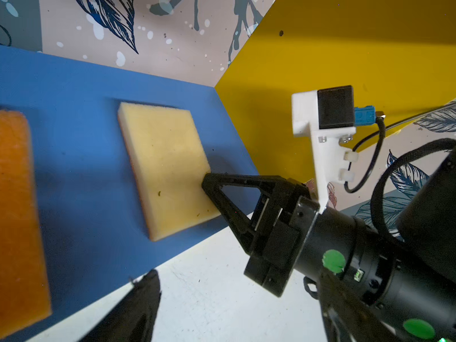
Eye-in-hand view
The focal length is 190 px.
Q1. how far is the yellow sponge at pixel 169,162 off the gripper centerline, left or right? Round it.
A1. 0.06 m to the left.

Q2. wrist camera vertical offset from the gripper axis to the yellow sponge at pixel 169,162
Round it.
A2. Offset is 0.01 m up.

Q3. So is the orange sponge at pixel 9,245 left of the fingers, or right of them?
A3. For the orange sponge at pixel 9,245, it's left.

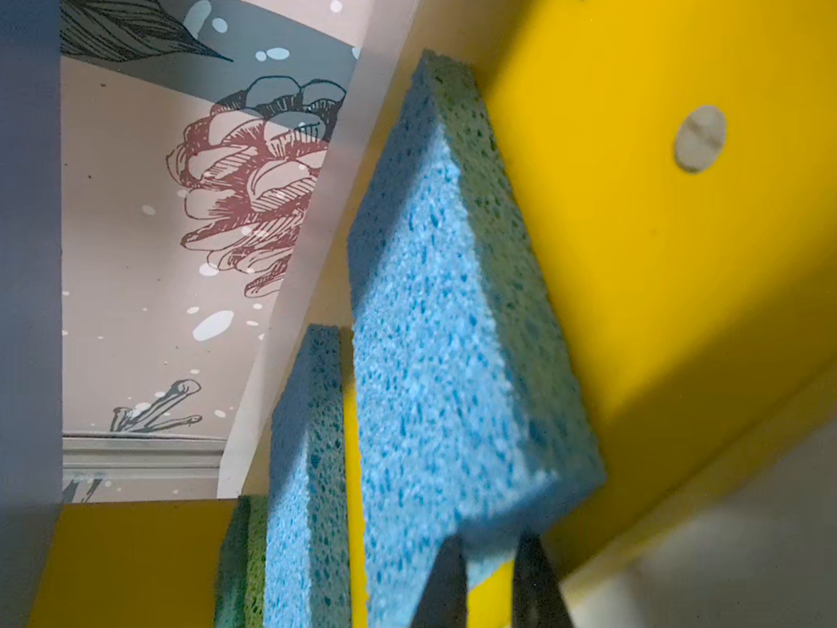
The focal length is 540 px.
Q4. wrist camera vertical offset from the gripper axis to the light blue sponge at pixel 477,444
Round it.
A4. Offset is 0.02 m up.

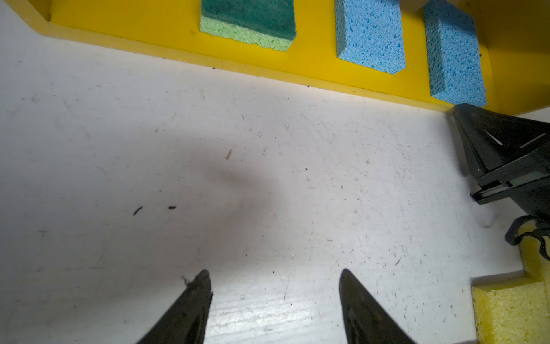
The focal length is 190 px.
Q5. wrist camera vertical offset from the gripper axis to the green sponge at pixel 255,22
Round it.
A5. Offset is 0.11 m up.

